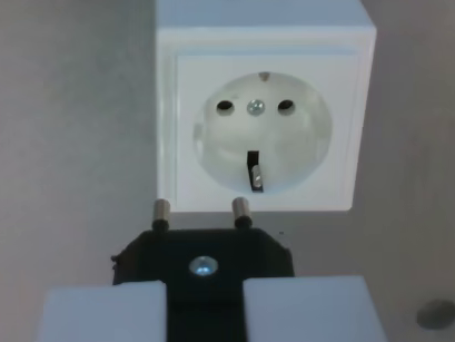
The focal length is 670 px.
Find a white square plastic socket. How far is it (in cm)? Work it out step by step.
Position in the image: (264, 59)
Endpoints: (157, 95), (367, 93)
Span in the image = √((367 - 157)² + (95 - 93)²) = 210 px
True span ≈ 5.9 cm
Distance from the camera = focal length · true span / span in the image = 670 · 5.9 / 210 = 18.8 cm
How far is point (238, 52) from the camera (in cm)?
18.4
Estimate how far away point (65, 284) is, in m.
0.28
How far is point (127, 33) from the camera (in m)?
0.23
